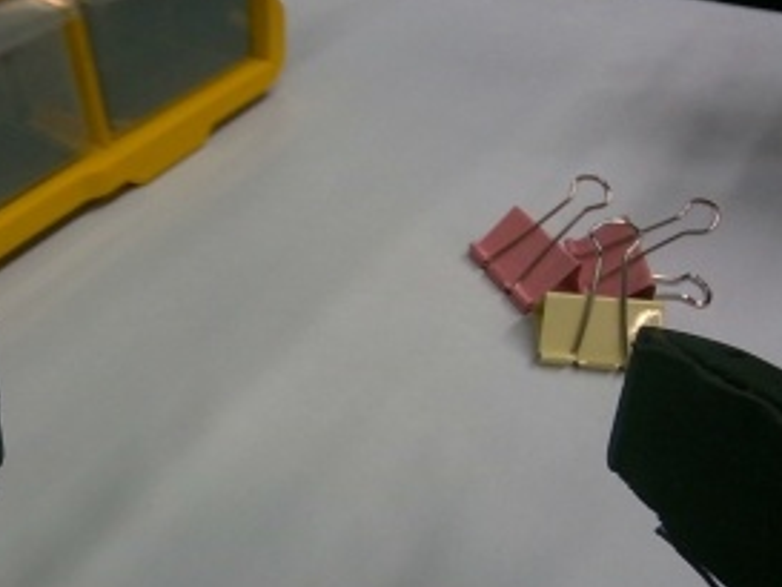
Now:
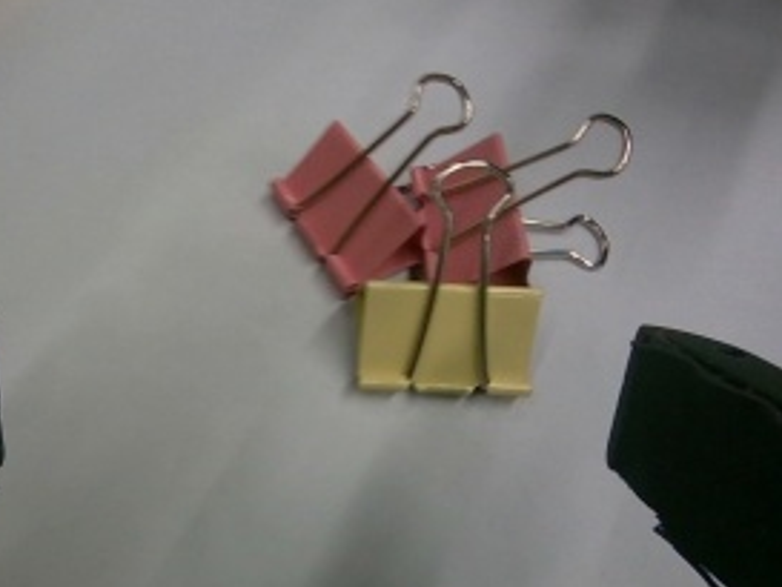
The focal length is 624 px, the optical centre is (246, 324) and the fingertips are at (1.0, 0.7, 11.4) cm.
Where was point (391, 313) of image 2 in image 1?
[561, 312]
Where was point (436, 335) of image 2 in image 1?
[593, 327]
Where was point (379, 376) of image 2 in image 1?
[554, 353]
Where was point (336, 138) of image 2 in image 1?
[516, 216]
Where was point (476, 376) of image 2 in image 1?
[621, 357]
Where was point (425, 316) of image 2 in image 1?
[584, 315]
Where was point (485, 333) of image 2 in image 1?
[626, 328]
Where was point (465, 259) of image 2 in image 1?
[610, 287]
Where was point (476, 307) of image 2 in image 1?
[619, 311]
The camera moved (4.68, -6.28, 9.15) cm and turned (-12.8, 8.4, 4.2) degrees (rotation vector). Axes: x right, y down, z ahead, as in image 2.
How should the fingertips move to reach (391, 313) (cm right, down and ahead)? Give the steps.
In image 1: (561, 312)
Lens distortion: small
Corrected for the turn = (561, 312) rotated by (12.8, -8.4, -4.2) degrees = (455, 155)
Parallax in y = 155 - 313 = -158 px
Pixels from centre = 155 - 324 = -169 px
Depth = (focal length * move down - pixels from centre * move ahead) / parallax = (624 * (-6.28) - (-169) * 9.15) / (-158) = (-3918.72 - (-1546.35)) / (-158) = -2372.37 / (-158) = 15.0 cm
Right of the camera = (x - centre x) * depth / focal length = (391 - 246) * 15.0 / 624 = 3.5 cm
Down from the camera = (y - centre y) * depth / focal length = (313 - 324) * 15.0 / 624 = -0.3 cm
Offset = (right, down, depth) - fingertips = (3.5, -0.3, 15.0) - (1.0, 0.7, 11.4) = (2.5, -1.0, 3.6) cm
Between the fingers? no
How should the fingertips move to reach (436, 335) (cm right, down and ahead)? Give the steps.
In image 1: (593, 327)
Lens distortion: small
Corrected for the turn = (593, 327) rotated by (12.8, -8.4, -4.2) degrees = (483, 168)
Parallax in y = 168 - 335 = -167 px
Pixels from centre = 168 - 324 = -156 px
Depth = (focal length * move down - pixels from centre * move ahead) / parallax = (624 * (-6.28) - (-156) * 9.15) / (-167) = (-3918.72 - (-1427.4)) / (-167) = -2491.32 / (-167) = 14.9 cm
Right of the camera = (x - centre x) * depth / focal length = (436 - 246) * 14.9 / 624 = 4.5 cm
Down from the camera = (y - centre y) * depth / focal length = (335 - 324) * 14.9 / 624 = 0.3 cm
Offset = (right, down, depth) - fingertips = (4.5, 0.3, 14.9) - (1.0, 0.7, 11.4) = (3.5, -0.4, 3.5) cm
Between the fingers? no
